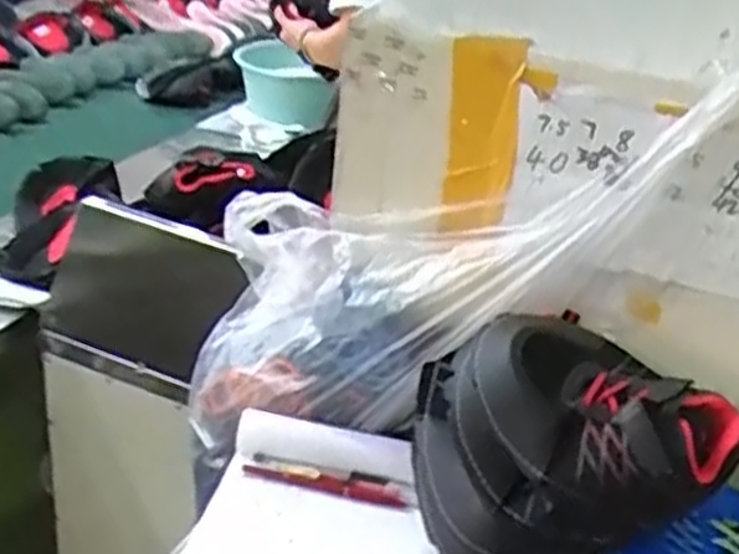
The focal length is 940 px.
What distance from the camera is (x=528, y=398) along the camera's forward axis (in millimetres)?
701

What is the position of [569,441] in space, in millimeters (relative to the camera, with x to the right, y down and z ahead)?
(143, 118, 673)

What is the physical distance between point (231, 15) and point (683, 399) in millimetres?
1824

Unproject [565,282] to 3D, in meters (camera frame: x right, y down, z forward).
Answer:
(0.159, 0.005, 0.764)

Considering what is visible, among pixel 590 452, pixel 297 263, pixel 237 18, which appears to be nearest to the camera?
pixel 590 452

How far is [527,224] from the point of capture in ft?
2.456

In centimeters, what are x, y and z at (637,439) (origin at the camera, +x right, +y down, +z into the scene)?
(18.9, 11.4, 66.4)

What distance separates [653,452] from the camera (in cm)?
66.4

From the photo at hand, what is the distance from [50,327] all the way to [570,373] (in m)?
0.812

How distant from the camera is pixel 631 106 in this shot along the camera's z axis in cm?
70.6

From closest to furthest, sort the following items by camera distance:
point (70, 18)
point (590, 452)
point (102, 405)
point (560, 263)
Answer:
point (590, 452) < point (560, 263) < point (102, 405) < point (70, 18)

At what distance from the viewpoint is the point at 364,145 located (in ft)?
2.638

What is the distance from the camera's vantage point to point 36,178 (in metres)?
1.404

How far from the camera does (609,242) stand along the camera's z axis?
743mm

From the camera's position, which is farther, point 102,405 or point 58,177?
point 58,177

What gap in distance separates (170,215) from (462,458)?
0.667 metres

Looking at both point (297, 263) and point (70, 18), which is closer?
point (297, 263)

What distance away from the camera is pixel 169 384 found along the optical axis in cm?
118.1

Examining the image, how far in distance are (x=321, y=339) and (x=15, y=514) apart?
79.8cm

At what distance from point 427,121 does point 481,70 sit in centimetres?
6.8

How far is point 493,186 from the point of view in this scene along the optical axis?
78.0 centimetres

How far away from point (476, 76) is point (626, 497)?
0.338 m

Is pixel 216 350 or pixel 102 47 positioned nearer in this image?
pixel 216 350
